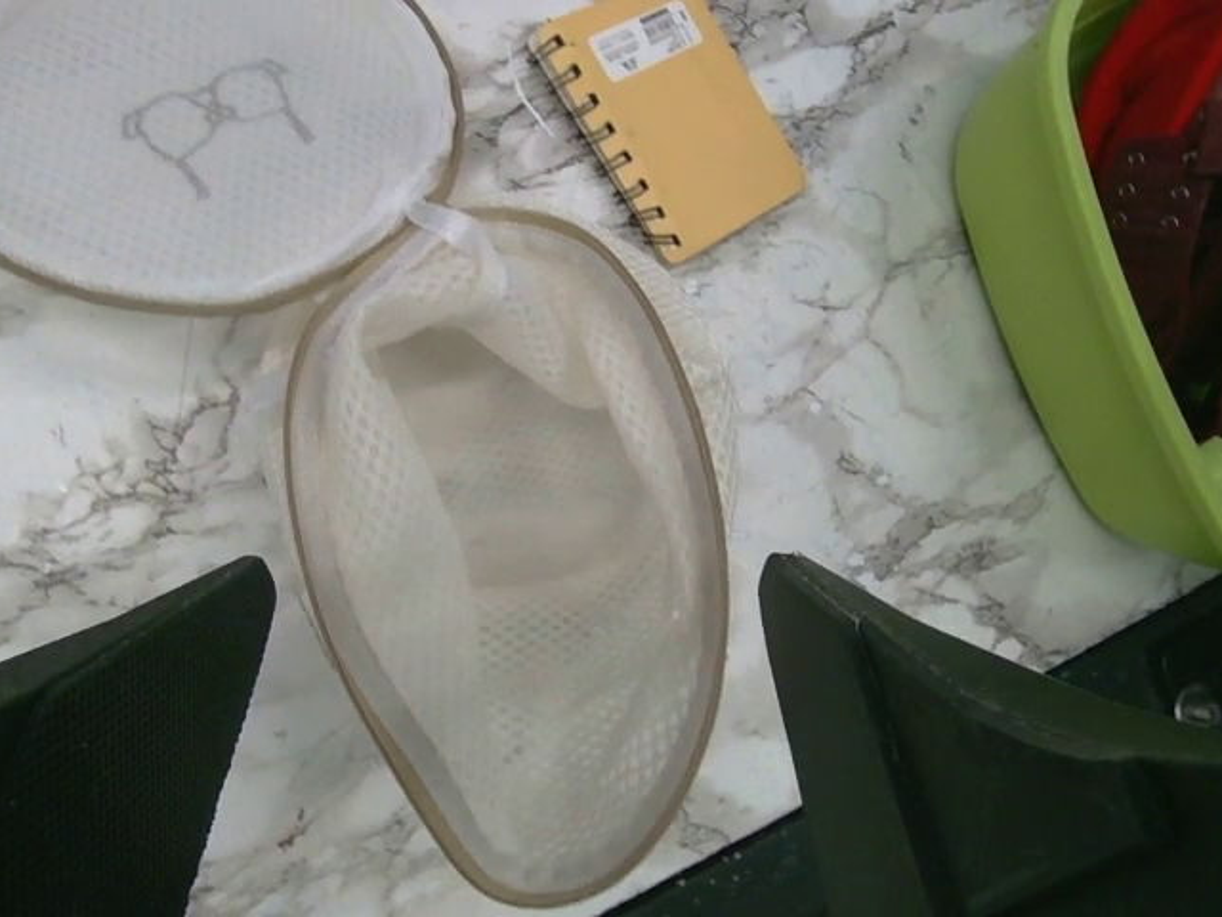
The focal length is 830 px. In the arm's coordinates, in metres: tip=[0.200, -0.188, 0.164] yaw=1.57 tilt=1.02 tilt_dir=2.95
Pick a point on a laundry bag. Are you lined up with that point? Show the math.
Laundry bag: at (489, 390)
Where the gripper would land if it went straight down: (438, 569)
Gap right in the image ≈ 0.031 m
Gap up in the image ≈ 0.066 m
Image right, in the arm's axes = (cos(yaw), sin(yaw)) = (cos(1.57), sin(1.57)) = (0.001, 1.000)
Image up, in the arm's axes = (-sin(yaw), cos(yaw)) = (-1.000, 0.001)
Move = gap right × image right + gap up × image up = 0.031 × (0.001, 1.000) + 0.066 × (-1.000, 0.001) = (-0.066, 0.031) m
Goal = tip + move = (0.200, -0.188) + (-0.066, 0.031) = (0.134, -0.157) m
Distance to move = √((-0.066)² + 0.031²) = 0.073 m
Lined up (within 0.02 m)? 0.073 ≥ 0.02, so no
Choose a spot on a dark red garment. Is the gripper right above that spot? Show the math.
Dark red garment: at (1152, 90)
Where the gripper would land if it went straight down: (438, 569)
Gap right in the image ≈ 0.304 m
Gap up in the image ≈ 0.201 m
Image right, in the arm's axes = (cos(yaw), sin(yaw)) = (cos(1.57), sin(1.57)) = (0.001, 1.000)
Image up, in the arm's axes = (-sin(yaw), cos(yaw)) = (-1.000, 0.001)
Move = gap right × image right + gap up × image up = 0.304 × (0.001, 1.000) + 0.201 × (-1.000, 0.001) = (-0.201, 0.304) m
Goal = tip + move = (0.200, -0.188) + (-0.201, 0.304) = (-0.001, 0.116) m
Distance to move = √((-0.201)² + 0.304²) = 0.364 m
Lined up (within 0.02 m)? 0.364 ≥ 0.02, so no
